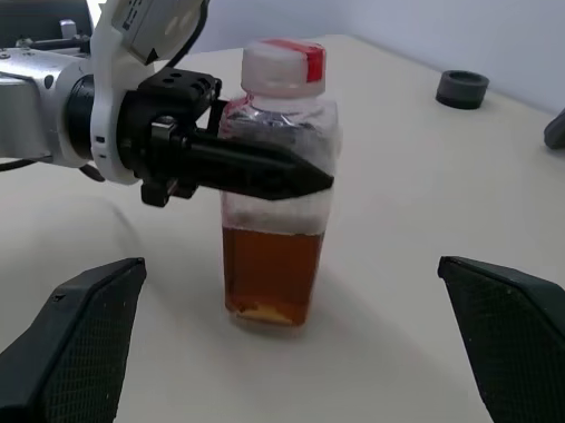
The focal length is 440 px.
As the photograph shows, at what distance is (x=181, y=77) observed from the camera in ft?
0.80

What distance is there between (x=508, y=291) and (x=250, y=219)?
167 mm

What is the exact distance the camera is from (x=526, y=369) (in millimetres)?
75

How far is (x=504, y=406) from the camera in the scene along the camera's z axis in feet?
0.27

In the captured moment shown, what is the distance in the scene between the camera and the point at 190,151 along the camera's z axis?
21.8cm

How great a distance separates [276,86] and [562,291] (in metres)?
0.16

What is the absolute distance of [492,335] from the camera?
0.283 feet

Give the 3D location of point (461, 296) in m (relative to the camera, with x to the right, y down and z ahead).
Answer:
(0.039, 0.019, 0.098)

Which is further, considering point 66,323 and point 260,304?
point 260,304

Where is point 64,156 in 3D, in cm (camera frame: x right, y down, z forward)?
(-12.7, -3.2, 24.8)

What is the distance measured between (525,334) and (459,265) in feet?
0.08

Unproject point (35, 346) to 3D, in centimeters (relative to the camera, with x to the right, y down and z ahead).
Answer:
(-3.6, 2.0, 6.1)

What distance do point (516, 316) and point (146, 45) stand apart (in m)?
0.20

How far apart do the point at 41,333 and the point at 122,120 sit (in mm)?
182

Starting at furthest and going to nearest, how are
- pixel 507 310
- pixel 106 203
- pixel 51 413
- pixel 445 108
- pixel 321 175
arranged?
pixel 445 108 > pixel 106 203 > pixel 321 175 > pixel 507 310 > pixel 51 413

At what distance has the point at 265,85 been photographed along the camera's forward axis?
208 mm

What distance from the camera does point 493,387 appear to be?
0.281ft

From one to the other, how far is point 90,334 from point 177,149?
0.16 meters

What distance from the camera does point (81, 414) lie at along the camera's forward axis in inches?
2.54

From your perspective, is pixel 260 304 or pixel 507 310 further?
pixel 260 304

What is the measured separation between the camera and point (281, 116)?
8.29 inches

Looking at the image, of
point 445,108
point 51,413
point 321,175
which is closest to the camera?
point 51,413

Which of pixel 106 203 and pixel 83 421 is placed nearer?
pixel 83 421
